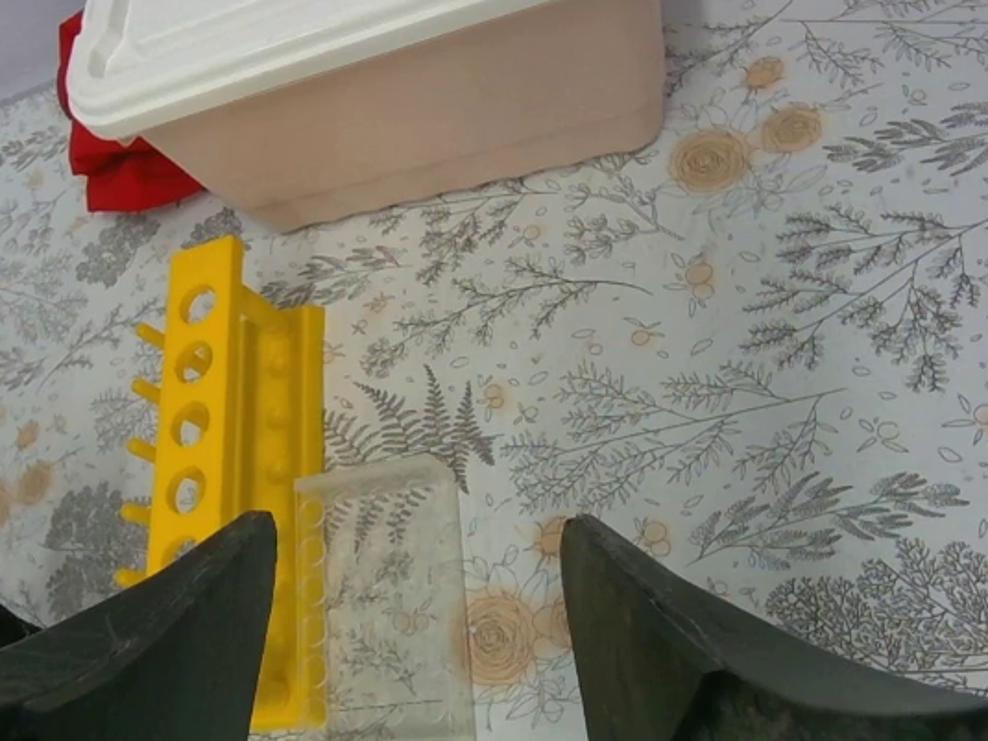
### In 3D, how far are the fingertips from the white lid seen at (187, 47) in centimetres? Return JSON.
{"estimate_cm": 30.2}

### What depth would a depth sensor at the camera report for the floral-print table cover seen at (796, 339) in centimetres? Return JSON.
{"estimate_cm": 36.5}

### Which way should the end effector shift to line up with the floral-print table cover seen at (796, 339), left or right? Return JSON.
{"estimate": "right"}

